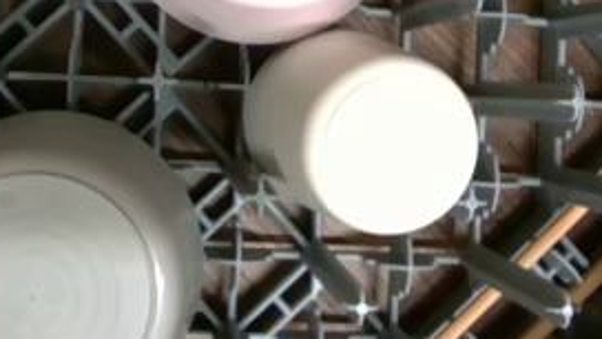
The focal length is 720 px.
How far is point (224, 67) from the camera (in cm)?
32.1
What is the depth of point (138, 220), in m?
0.241
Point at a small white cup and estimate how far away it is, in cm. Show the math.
Pixel: (361, 122)
Opposite edges: (325, 210), (397, 48)
Size in pixels = √((397 - 325)² + (210 - 48)²) = 177 px
Actual size ≈ 5.5 cm
Distance from the camera = focal length × actual size / size in pixels = 720 × 5.5 / 177 = 22.4 cm
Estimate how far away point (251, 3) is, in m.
0.250
